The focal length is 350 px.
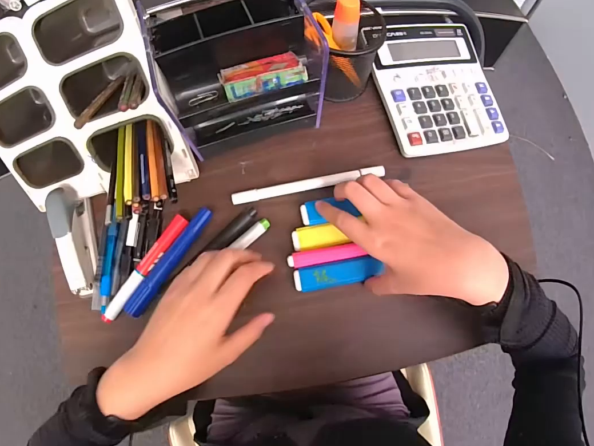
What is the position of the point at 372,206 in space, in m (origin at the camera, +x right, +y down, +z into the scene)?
(0.066, -0.014, 0.297)

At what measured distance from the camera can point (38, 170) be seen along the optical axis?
1.074 feet

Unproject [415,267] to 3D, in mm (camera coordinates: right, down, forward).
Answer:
(96, 33, 267)

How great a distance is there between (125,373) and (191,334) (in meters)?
0.067

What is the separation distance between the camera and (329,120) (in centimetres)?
39.0

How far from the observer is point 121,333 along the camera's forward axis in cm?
34.5

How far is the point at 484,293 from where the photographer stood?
247 millimetres

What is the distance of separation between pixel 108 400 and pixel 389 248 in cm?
26.4

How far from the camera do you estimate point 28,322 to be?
1.051 m

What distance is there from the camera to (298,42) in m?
0.303

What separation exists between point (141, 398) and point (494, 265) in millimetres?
299

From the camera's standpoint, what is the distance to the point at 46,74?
0.793 feet

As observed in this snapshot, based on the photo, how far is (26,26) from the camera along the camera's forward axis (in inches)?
8.01

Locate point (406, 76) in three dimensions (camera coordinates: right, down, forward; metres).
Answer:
(0.137, -0.173, 0.380)

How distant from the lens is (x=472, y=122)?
37.2 centimetres

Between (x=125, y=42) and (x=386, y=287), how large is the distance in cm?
31.0
